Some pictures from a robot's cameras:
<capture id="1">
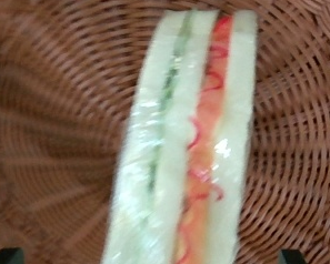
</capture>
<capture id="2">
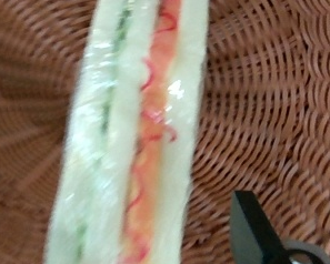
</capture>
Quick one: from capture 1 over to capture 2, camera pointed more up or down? Down.
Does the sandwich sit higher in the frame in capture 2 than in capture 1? Yes.
